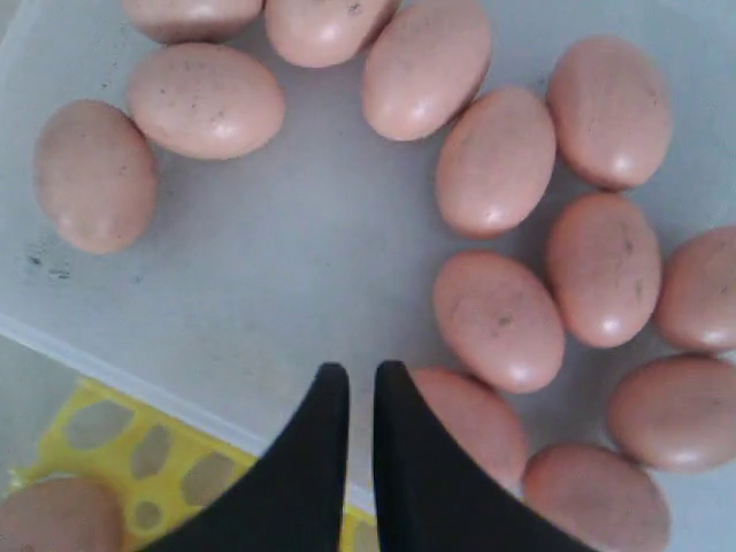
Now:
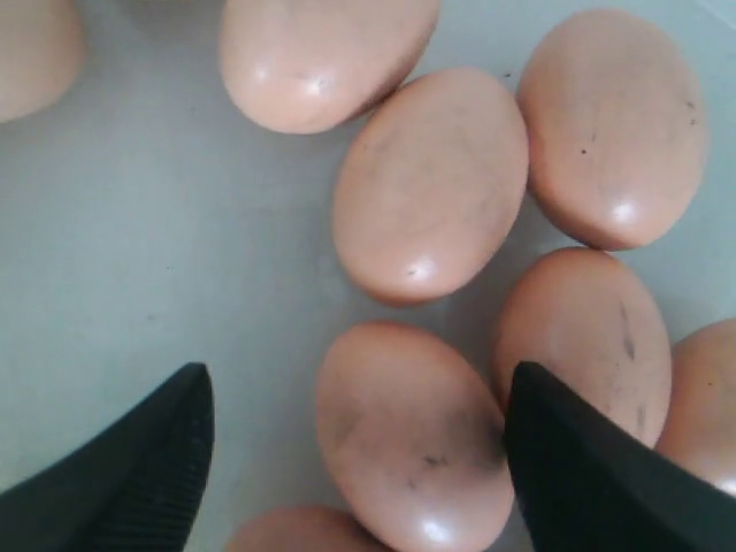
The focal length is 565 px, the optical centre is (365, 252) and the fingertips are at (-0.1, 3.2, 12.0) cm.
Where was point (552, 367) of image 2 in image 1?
[580, 265]
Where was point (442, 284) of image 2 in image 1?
[508, 219]
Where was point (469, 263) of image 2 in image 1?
[525, 204]
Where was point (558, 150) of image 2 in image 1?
[574, 129]
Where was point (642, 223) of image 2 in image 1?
[631, 171]
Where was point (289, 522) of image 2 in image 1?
[425, 374]
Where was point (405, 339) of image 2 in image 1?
[486, 258]
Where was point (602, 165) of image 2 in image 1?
[601, 137]
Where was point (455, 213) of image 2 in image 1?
[512, 175]
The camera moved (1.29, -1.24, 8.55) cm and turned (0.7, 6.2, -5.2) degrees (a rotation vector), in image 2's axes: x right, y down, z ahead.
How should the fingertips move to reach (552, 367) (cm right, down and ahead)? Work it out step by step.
In image 1: (580, 265)
Lens distortion: small
With the camera's turn undone = (580, 265) rotated by (-0.7, -6.2, 5.2) degrees = (510, 287)
Shift in y = 287 - 367 = -80 px
Pixels from centre = 287 - 252 = 35 px
Depth = (focal length * move down - pixels from centre * move ahead) / shift = (565 * (-1.24) - 35 * 8.55) / (-80) = (-700.6 - 299.25) / (-80) = -999.85 / (-80) = 12.5 cm
Right of the camera = (x - centre x) * depth / focal length = (552 - 365) * 12.5 / 565 = 4.1 cm
Down from the camera = (y - centre y) * depth / focal length = (367 - 252) * 12.5 / 565 = 2.5 cm
Offset = (right, down, depth) - fingertips = (4.1, 2.5, 12.5) - (-0.1, 3.2, 12.0) = (4.2, -0.7, 0.5) cm
Between the fingers? maybe
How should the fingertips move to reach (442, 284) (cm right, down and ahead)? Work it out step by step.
In image 1: (508, 219)
Lens distortion: small
With the camera's turn undone = (508, 219) rotated by (-0.7, -6.2, 5.2) degrees = (446, 237)
Shift in y = 237 - 284 = -47 px
Pixels from centre = 237 - 252 = -15 px
Depth = (focal length * move down - pixels from centre * move ahead) / shift = (565 * (-1.24) - (-15) * 8.55) / (-47) = (-700.6 - (-128.25)) / (-47) = -572.35 / (-47) = 12.2 cm
Right of the camera = (x - centre x) * depth / focal length = (442 - 365) * 12.2 / 565 = 1.7 cm
Down from the camera = (y - centre y) * depth / focal length = (284 - 252) * 12.2 / 565 = 0.7 cm
Offset = (right, down, depth) - fingertips = (1.7, 0.7, 12.2) - (-0.1, 3.2, 12.0) = (1.8, -2.5, 0.2) cm
Between the fingers? no
